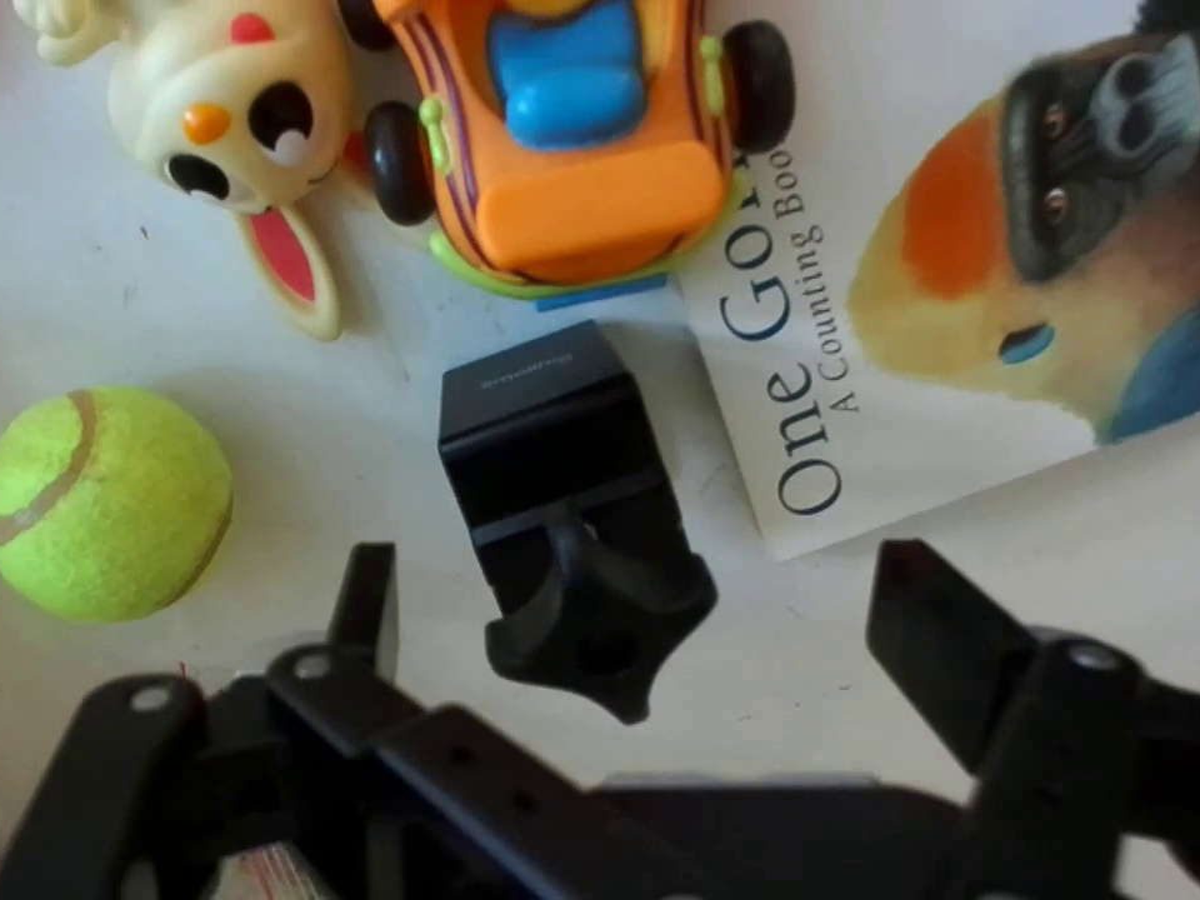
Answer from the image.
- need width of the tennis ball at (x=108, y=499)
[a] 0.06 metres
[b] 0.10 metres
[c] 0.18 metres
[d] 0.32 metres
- [a] 0.06 metres
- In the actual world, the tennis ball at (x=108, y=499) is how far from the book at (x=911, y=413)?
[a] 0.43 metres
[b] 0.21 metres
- [b] 0.21 metres
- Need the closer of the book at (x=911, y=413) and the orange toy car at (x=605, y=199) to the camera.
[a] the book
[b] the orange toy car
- [b] the orange toy car
